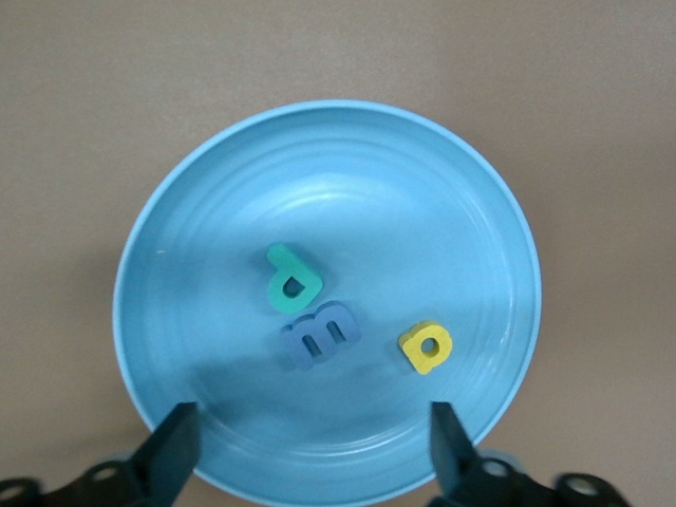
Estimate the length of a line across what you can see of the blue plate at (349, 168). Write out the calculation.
Real size ≈ 19.4 cm
Edges: (113, 303), (541, 303)
Size in pixels = 541 - 113 = 428 px
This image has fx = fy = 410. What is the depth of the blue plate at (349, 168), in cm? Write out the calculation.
Depth = focal length * real size / size in pixels = 410 * 19.4 / 428 = 18.6 cm
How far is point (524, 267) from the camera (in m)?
0.199
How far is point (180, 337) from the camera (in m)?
0.190
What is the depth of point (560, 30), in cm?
20.3
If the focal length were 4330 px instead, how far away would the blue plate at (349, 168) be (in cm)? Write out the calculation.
Depth = focal length * real size / size in pixels = 4330 * 19.4 / 428 = 196.3 cm
